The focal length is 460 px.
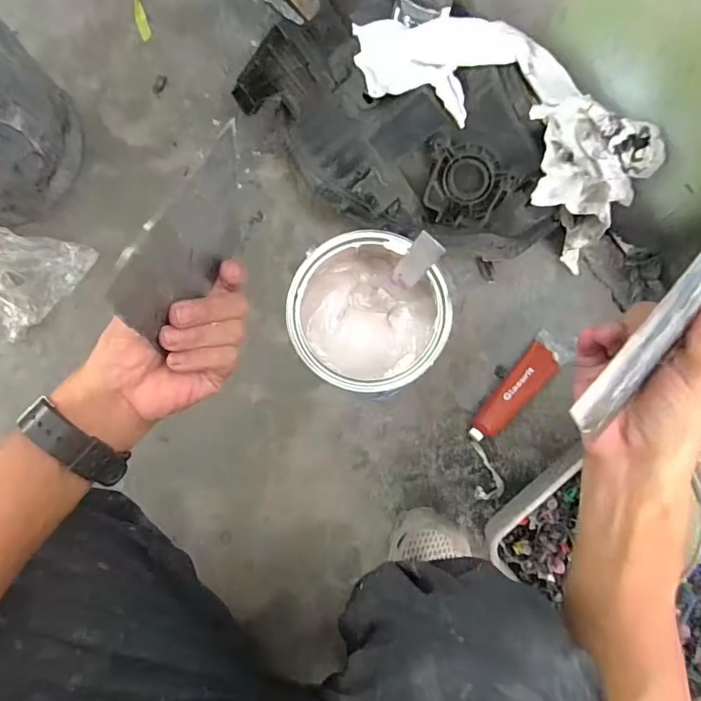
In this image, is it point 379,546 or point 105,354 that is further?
point 379,546

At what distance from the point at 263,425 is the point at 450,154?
0.430m

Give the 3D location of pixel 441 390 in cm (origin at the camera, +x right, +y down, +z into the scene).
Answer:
(12.5, 5.5, 64.6)

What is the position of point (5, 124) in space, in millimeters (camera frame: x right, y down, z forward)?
(-432, -283, 567)

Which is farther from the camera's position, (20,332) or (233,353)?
(20,332)

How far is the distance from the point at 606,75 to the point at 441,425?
0.471 metres

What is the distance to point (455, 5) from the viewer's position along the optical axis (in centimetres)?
71.4

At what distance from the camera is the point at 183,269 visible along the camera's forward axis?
29.5 centimetres

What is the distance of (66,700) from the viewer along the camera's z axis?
12.05 inches

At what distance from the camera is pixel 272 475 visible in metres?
0.650

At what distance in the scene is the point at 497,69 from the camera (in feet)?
1.711

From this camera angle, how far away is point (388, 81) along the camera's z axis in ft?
1.766

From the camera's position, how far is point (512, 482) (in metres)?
0.625

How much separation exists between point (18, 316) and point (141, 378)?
528mm

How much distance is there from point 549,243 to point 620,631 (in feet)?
1.639

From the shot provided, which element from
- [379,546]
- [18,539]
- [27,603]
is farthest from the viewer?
[379,546]

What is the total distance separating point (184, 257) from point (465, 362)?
450 mm

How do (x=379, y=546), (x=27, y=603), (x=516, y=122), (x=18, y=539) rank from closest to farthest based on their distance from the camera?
(x=18, y=539) < (x=27, y=603) < (x=516, y=122) < (x=379, y=546)

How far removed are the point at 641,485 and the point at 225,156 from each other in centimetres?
33.8

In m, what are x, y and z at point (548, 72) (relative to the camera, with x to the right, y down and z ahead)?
(0.219, -0.309, 0.532)

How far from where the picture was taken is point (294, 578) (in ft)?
2.010

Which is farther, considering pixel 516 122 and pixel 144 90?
pixel 144 90

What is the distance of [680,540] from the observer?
0.304 meters
